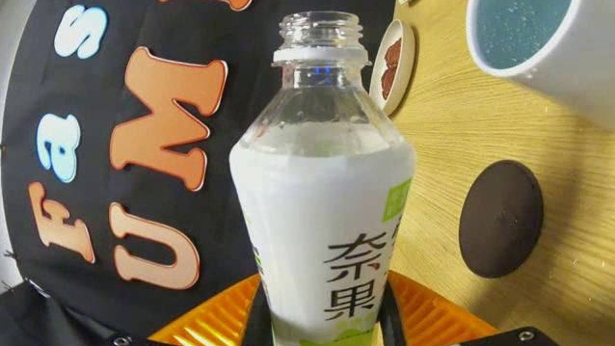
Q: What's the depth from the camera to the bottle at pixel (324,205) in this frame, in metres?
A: About 0.085 m
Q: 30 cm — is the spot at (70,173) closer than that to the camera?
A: No
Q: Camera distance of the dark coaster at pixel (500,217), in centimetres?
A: About 21.9 cm
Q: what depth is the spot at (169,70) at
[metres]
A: About 0.686 m
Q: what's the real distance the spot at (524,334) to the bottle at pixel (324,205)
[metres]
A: About 0.086 m
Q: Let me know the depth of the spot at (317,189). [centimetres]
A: About 8.2 cm
